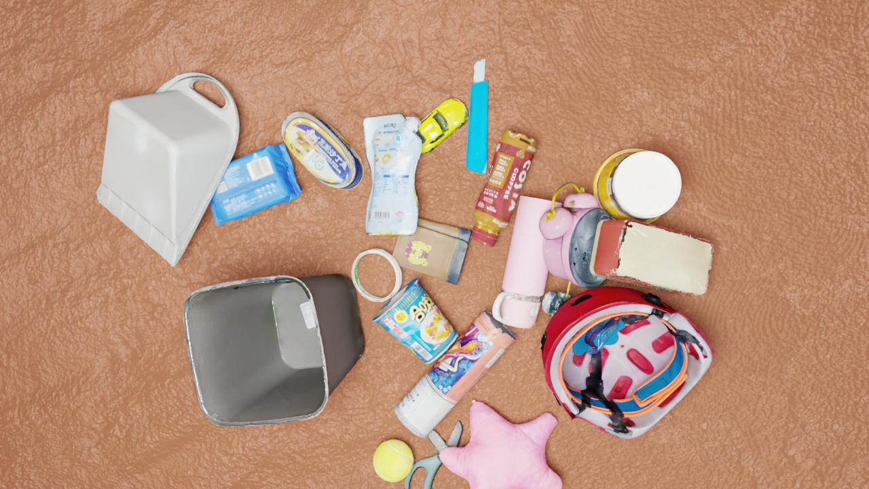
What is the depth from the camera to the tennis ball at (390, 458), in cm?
100.5
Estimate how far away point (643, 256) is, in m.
0.85
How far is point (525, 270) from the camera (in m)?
0.91
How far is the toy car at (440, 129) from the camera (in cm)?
97.6
